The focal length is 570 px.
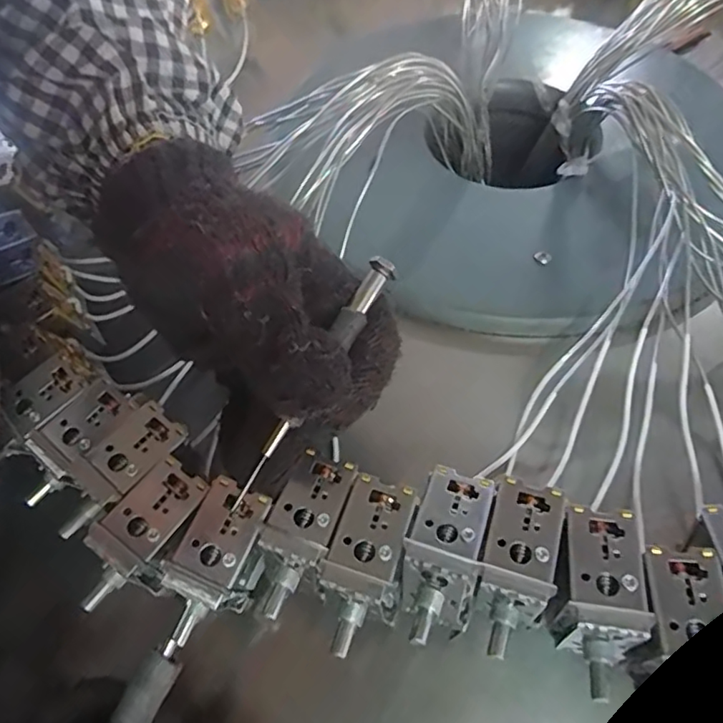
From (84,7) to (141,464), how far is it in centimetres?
18.1

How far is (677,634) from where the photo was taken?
167 mm

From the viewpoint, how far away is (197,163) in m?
0.214

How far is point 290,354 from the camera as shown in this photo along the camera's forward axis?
17.7 cm

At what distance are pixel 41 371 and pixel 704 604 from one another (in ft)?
0.808

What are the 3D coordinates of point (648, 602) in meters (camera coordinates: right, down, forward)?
(0.085, 0.072, 0.170)

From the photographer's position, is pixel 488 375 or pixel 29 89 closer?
pixel 29 89

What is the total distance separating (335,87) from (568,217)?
0.153 meters

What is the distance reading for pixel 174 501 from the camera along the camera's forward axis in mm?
198

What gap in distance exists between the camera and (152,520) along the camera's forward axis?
19.4 cm

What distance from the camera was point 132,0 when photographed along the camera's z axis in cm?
24.3

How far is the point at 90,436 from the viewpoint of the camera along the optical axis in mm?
214

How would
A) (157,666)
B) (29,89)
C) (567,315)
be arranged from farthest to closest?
(567,315) → (29,89) → (157,666)

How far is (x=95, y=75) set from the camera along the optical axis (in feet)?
0.707

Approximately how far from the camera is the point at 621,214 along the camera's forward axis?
13.15 inches

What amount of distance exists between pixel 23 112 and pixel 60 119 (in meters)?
0.014

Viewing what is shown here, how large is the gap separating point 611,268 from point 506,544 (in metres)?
0.189

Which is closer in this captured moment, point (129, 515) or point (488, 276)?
point (129, 515)

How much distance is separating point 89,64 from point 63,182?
1.99 inches

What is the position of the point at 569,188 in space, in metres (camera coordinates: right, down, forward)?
(0.126, -0.105, 0.348)

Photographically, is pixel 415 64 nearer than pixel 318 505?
No

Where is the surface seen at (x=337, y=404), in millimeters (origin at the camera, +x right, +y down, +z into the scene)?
(-8, 14, 183)

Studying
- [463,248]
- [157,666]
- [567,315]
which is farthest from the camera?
[463,248]
